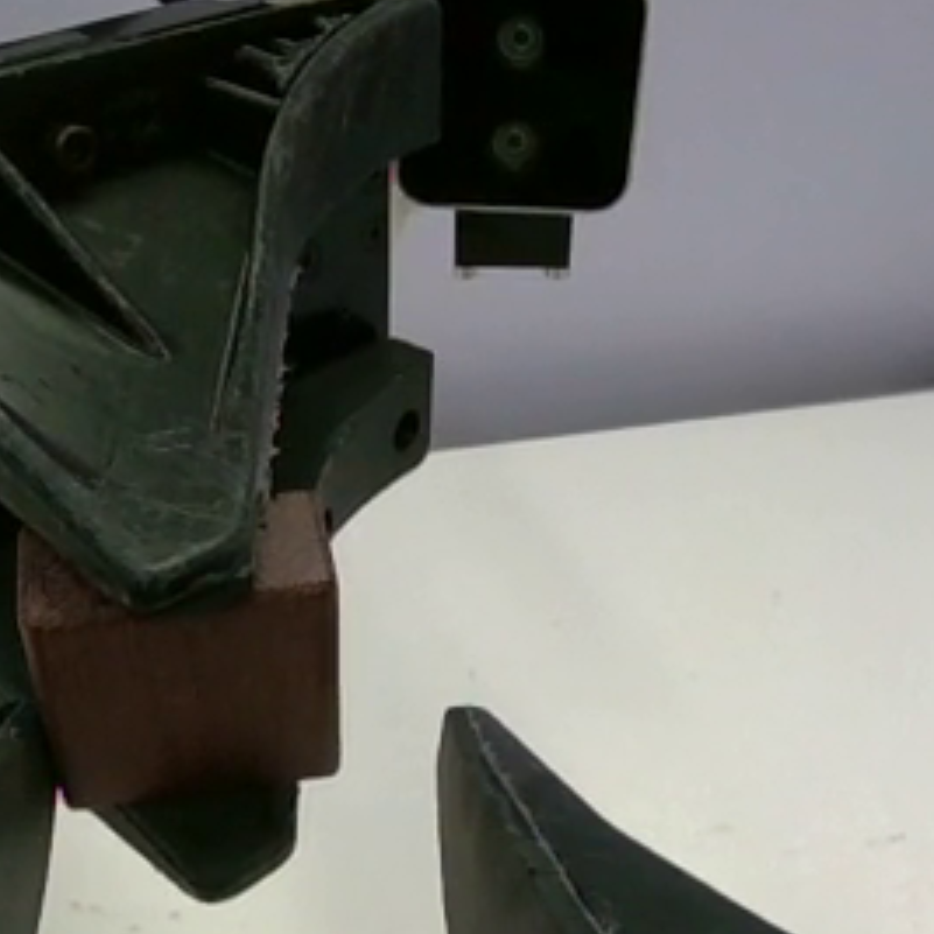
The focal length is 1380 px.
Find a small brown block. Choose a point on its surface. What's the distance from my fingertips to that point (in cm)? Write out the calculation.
Where the fingertips would meet: at (239, 740), depth: about 14.9 cm
Small brown block: at (166, 704), depth: about 13.7 cm
Ahead = object depth - fingertip depth = 13.7 - 14.9 = -1.2 cm
Right of the fingertips: about -0.7 cm
Down from the fingertips: about -0.5 cm
Distance = sqrt(ahead^2 + right^2 + down^2) = sqrt((-1.2)^2 + (-0.7)^2 + (-0.5)^2) = 1.5 cm
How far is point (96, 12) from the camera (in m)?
0.616
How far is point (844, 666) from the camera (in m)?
0.629
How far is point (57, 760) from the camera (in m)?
0.143
